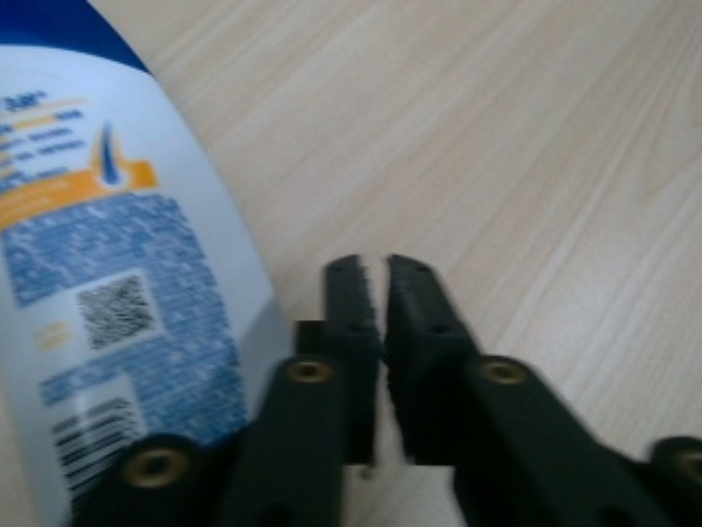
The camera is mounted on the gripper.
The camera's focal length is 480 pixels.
**Estimate the distance between the camera and the surface at x=286, y=216.
(A) 209 millimetres
(B) 145 millimetres**
(B)

**Could you estimate how far the bottle at x=104, y=286 is from the camera?
(A) 45 millimetres
(B) 95 millimetres
(C) 203 millimetres**
(B)

**What's the z-distance of the surface at x=604, y=161 from the camera?
(A) 364 millimetres
(B) 169 millimetres**
(B)

**In this picture, how far from the camera is the surface at x=325, y=242?
(A) 144 millimetres
(B) 202 millimetres**
(A)

